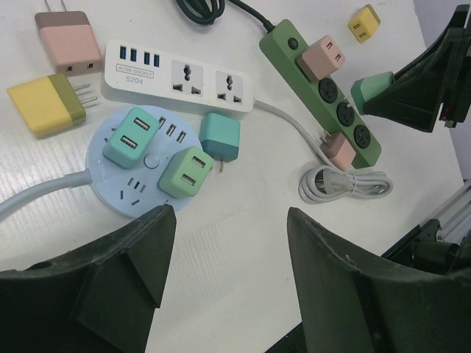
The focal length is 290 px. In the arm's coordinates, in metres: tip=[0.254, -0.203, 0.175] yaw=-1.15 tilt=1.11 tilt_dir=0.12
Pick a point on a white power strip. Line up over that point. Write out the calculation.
White power strip: at (143, 75)
Where the gripper would land: (153, 213)
Error right in the picture ≈ -0.022 m
Error up in the picture ≈ 0.129 m
Picture right, in the arm's axes = (cos(yaw), sin(yaw)) = (cos(-1.15), sin(-1.15)) = (0.408, -0.913)
Picture up, in the arm's axes = (-sin(yaw), cos(yaw)) = (0.913, 0.408)
Move = error right * picture right + error up * picture up = -0.022 * (0.408, -0.913) + 0.129 * (0.913, 0.408) = (0.109, 0.073) m
New position = tip + move = (0.254, -0.203) + (0.109, 0.073) = (0.363, -0.130) m
Length of the move = sqrt(0.109^2 + 0.073^2) = 0.131 m
Lined up before the move (within 0.02 m)? 0.131 >= 0.02, so no
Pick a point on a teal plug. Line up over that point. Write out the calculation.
Teal plug: at (128, 143)
Where the gripper would land: (153, 213)
Error right in the picture ≈ -0.038 m
Error up in the picture ≈ 0.052 m
Picture right, in the arm's axes = (cos(yaw), sin(yaw)) = (cos(-1.15), sin(-1.15)) = (0.408, -0.913)
Picture up, in the arm's axes = (-sin(yaw), cos(yaw)) = (0.913, 0.408)
Move = error right * picture right + error up * picture up = -0.038 * (0.408, -0.913) + 0.052 * (0.913, 0.408) = (0.032, 0.056) m
New position = tip + move = (0.254, -0.203) + (0.032, 0.056) = (0.286, -0.147) m
Length of the move = sqrt(0.032^2 + 0.056^2) = 0.064 m
Lined up before the move (within 0.02 m)? 0.064 >= 0.02, so no
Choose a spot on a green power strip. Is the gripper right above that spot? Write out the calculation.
Green power strip: at (283, 44)
Where the gripper would land: (153, 213)
Error right in the picture ≈ 0.148 m
Error up in the picture ≈ 0.218 m
Picture right, in the arm's axes = (cos(yaw), sin(yaw)) = (cos(-1.15), sin(-1.15)) = (0.408, -0.913)
Picture up, in the arm's axes = (-sin(yaw), cos(yaw)) = (0.913, 0.408)
Move = error right * picture right + error up * picture up = 0.148 * (0.408, -0.913) + 0.218 * (0.913, 0.408) = (0.259, -0.046) m
New position = tip + move = (0.254, -0.203) + (0.259, -0.046) = (0.513, -0.249) m
Length of the move = sqrt(0.259^2 + (-0.046)^2) = 0.263 m
Lined up (within 0.02 m)? 0.263 >= 0.02, so no
